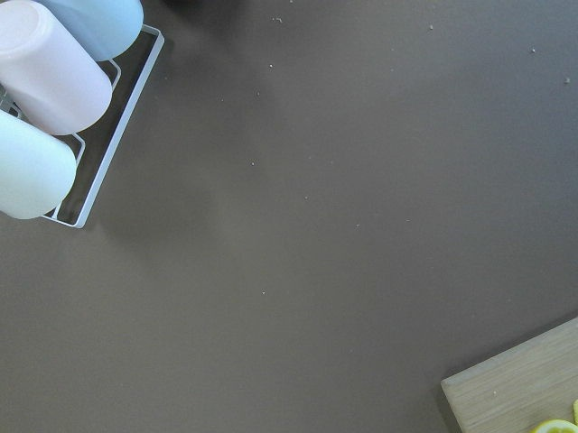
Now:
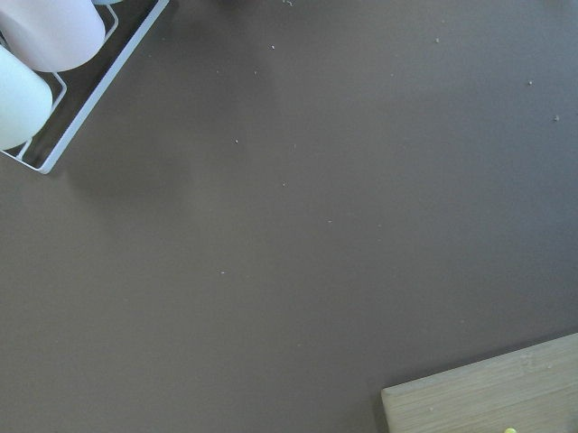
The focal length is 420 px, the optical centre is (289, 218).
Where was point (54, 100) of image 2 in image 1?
[76, 158]
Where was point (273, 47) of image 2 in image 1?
[271, 66]
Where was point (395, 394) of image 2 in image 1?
[455, 384]
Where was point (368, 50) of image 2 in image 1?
[364, 50]
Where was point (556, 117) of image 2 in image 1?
[566, 78]
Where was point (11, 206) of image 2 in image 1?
[54, 265]
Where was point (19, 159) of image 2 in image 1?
[54, 218]
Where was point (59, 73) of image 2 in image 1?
[77, 133]
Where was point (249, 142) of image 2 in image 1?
[265, 161]
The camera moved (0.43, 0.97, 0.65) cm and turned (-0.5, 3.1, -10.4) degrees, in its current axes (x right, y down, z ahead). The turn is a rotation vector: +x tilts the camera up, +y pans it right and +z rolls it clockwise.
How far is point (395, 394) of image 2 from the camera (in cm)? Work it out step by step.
In image 1: (455, 384)
Lens distortion: small
Without the rotation = (455, 384) rotated by (0.5, -3.1, 10.4) degrees = (397, 402)
Shift in y = 402 − 394 = 8 px, too small to triangulate
Depth by eye ≈ 39.0 cm
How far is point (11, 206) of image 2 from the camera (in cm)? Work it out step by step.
In image 1: (54, 265)
Lens distortion: small
Without the rotation = (54, 265) rotated by (0.5, -3.1, 10.4) degrees = (19, 216)
Shift in y = 216 − 206 = 10 px
Pixels from centre = 216 − 218 = -2 px
Depth = (focal length × move down − pixels from centre × move ahead) / shift = (420 × 0.97 − (-2) × 0.65) / 10 = (407.4 − (-1.3)) / 10 = 408.7 / 10 = 40.9 cm
